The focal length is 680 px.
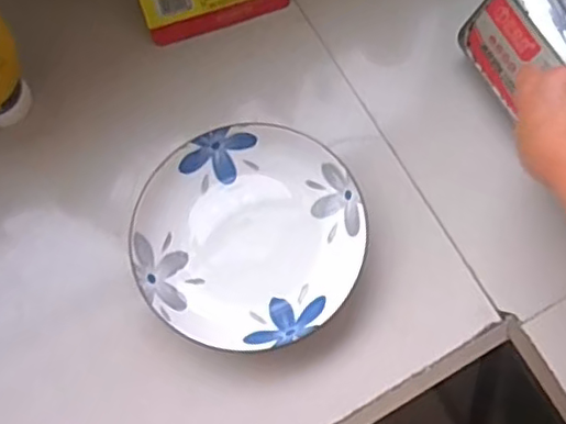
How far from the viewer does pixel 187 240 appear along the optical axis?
0.616 metres

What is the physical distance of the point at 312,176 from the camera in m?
0.617

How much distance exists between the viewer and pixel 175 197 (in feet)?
2.034

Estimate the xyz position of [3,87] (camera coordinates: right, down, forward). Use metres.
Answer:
(-0.247, -0.113, 0.619)

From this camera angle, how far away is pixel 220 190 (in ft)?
2.053

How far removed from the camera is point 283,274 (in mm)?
602

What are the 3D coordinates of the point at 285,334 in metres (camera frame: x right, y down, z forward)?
(0.004, 0.099, 0.570)

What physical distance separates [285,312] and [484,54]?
0.300 meters

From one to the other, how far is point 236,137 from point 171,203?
0.084 metres

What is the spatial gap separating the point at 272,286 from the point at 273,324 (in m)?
0.034

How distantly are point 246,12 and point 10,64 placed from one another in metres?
0.231

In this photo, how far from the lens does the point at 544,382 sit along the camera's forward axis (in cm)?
56.9

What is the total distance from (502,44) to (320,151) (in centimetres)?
19.4

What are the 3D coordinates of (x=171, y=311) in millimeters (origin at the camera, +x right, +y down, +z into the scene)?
(-91, 82, 586)

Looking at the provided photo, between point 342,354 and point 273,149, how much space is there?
192 millimetres

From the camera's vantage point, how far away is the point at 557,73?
0.484m

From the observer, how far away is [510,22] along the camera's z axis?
0.586 m

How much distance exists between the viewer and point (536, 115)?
472 millimetres
